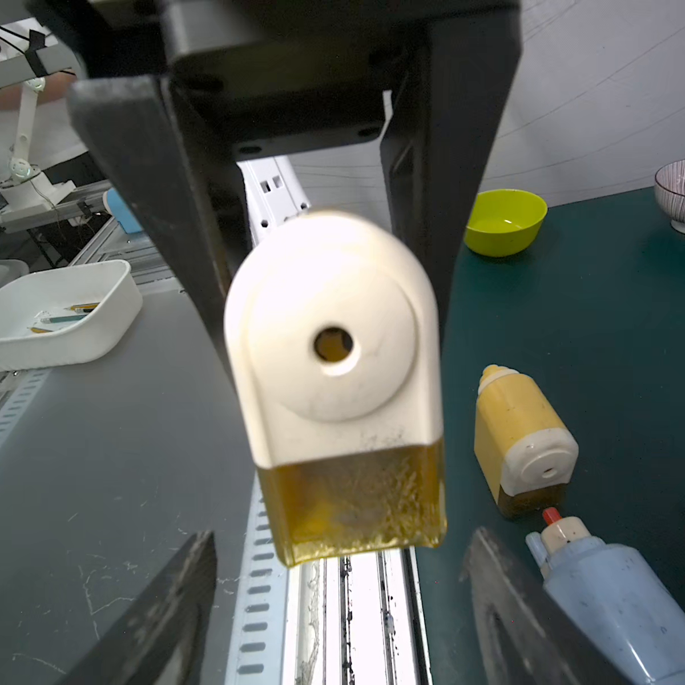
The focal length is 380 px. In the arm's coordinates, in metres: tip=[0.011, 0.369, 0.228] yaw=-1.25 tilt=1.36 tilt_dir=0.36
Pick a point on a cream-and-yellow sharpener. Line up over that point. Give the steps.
Cream-and-yellow sharpener: pixel (331, 305)
Spot straight below the gripper: (339, 553)
Gap right in the image ≈ 0.009 m (measured parallel to the ground, though from here the point appears left of the landing spot)
Gap up in the image ≈ 0.017 m
Image right, in the arm's axes = (cos(yaw), sin(yaw)) = (cos(-1.25), sin(-1.25)) = (0.315, -0.949)
Image up, in the arm's axes = (-sin(yaw), cos(yaw)) = (0.949, 0.315)
Move = gap right × image right + gap up × image up = 0.009 × (0.315, -0.949) + 0.017 × (0.949, 0.315) = (0.019, -0.003) m
Goal = tip + move = (0.011, 0.369) + (0.019, -0.003) = (0.030, 0.366) m
Length of the move = √(0.019² + (-0.003)²) = 0.019 m
Already lined up (within 0.02 m)? 0.019 < 0.02, so yes
